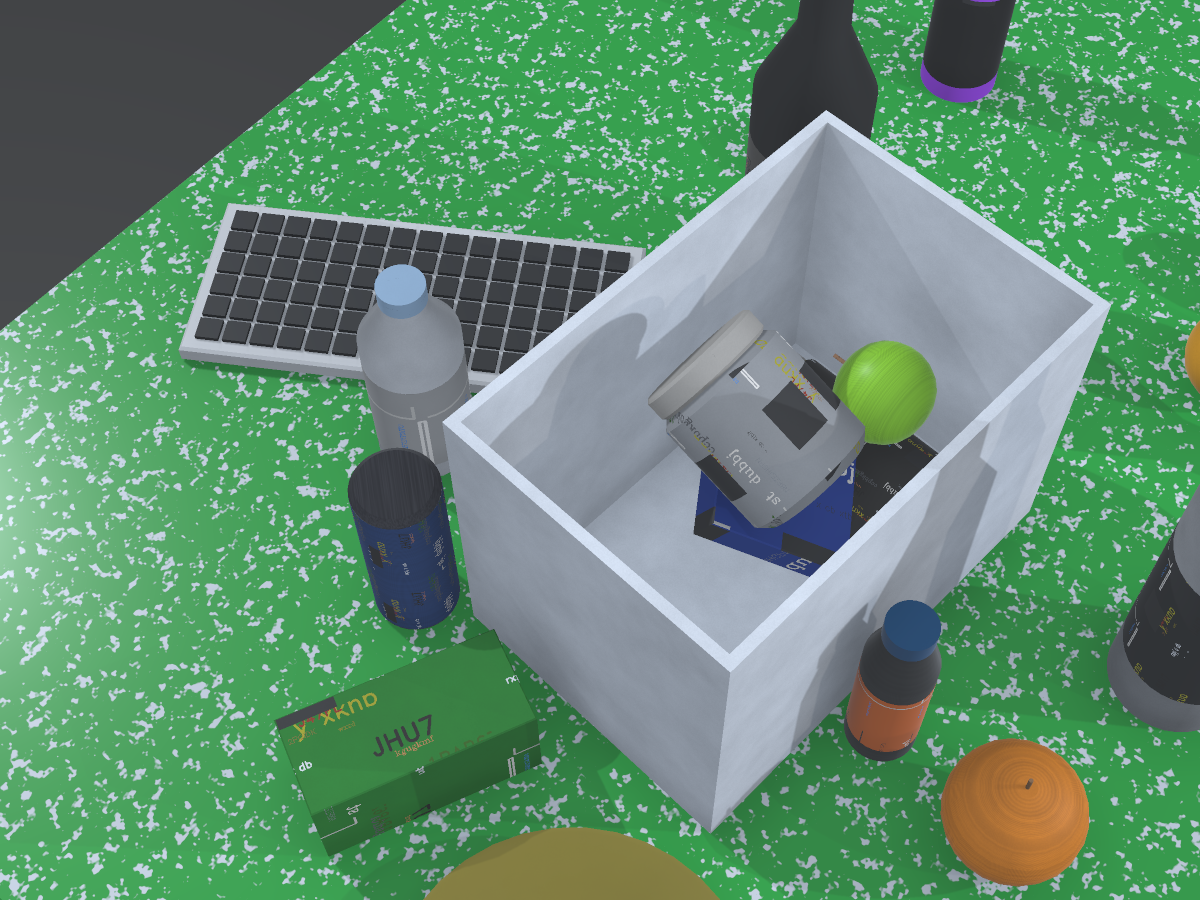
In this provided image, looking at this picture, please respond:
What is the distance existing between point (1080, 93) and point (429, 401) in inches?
22.72

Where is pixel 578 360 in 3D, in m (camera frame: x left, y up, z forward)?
(0.012, 0.049, 0.944)

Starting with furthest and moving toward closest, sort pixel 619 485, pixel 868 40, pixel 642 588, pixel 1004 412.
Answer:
pixel 868 40 > pixel 619 485 > pixel 1004 412 > pixel 642 588

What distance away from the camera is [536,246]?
120.6cm

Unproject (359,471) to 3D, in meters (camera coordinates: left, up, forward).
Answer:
(0.135, -0.012, 0.972)

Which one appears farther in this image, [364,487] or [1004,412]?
[364,487]

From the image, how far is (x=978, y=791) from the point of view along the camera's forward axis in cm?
93.8

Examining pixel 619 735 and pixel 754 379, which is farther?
pixel 619 735

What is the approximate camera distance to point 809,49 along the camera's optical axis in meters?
1.00

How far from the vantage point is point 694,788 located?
965 mm

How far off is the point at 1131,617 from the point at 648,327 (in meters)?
0.33

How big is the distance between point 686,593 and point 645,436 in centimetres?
10.1

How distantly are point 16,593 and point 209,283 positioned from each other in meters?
0.25

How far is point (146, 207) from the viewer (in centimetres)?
227.7

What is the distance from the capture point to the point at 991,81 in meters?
1.29

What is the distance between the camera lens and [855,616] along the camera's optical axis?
0.93 meters

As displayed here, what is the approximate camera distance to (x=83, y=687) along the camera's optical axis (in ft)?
3.45
